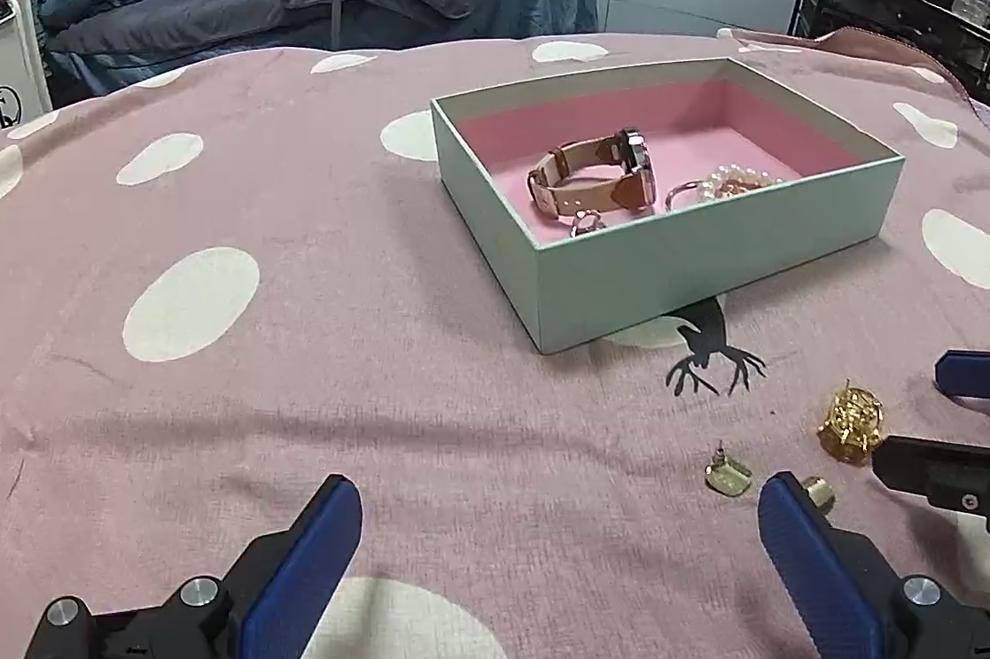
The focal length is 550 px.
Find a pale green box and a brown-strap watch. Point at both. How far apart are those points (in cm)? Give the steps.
Pale green box: at (610, 280), depth: about 18.9 cm
Brown-strap watch: at (635, 192), depth: about 24.6 cm
Gap in the image plane: about 4.9 cm
Depth gap = 24.6 - 18.9 = 5.7 cm
Total distance = sqrt(gap in the image plane^2 + depth gap^2) = sqrt(4.9^2 + 5.7^2) = 7.5 cm
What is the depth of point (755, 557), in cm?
13.7
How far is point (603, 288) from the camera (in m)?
0.189
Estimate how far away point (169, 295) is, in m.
0.198
